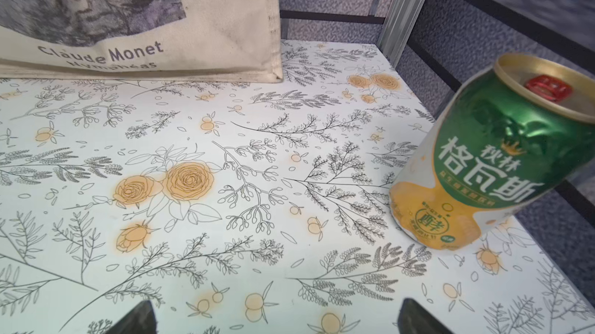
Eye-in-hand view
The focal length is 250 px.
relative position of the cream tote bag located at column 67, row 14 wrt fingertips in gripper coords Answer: left by 16.9cm, then up by 10.5cm, then forward by 16.7cm
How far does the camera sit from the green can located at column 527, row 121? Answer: around 11.1cm
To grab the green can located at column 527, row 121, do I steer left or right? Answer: right
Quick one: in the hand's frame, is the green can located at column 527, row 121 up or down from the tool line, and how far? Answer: up by 5.7cm
